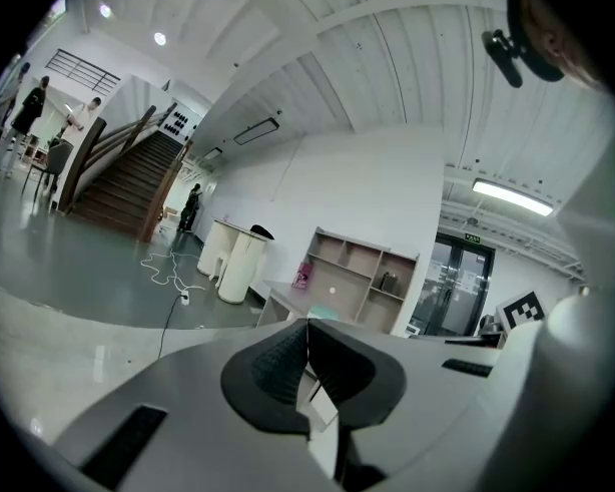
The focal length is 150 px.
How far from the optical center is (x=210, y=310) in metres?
1.088

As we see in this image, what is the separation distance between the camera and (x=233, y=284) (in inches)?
54.05

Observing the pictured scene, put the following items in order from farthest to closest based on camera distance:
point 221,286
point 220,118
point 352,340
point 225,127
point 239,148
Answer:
1. point 239,148
2. point 225,127
3. point 220,118
4. point 221,286
5. point 352,340

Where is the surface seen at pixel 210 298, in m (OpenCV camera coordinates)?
(-0.936, 0.505, 1.275)

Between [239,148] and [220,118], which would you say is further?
[239,148]

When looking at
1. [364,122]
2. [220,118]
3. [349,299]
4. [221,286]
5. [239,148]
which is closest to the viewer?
[349,299]

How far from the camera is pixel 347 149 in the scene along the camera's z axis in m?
1.651

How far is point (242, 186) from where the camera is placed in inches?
112.04

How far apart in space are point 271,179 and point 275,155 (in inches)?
24.58

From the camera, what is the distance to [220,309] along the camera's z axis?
118.2 cm

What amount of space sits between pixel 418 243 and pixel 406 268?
0.704 ft

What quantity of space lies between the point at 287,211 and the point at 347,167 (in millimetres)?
880

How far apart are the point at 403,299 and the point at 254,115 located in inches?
125.92

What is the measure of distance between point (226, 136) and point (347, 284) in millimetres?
3911

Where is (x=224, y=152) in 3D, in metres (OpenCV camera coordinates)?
(-2.313, -2.632, 3.554)

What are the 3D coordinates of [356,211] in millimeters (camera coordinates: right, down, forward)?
(456, -321, 1369)

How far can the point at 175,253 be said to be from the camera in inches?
74.37

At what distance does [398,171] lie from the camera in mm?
1237

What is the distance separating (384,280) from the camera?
3.169 feet

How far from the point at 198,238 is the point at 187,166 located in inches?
94.77

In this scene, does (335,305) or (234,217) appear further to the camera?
(234,217)

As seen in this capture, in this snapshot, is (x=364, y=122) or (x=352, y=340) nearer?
(x=352, y=340)

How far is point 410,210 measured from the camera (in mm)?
1104
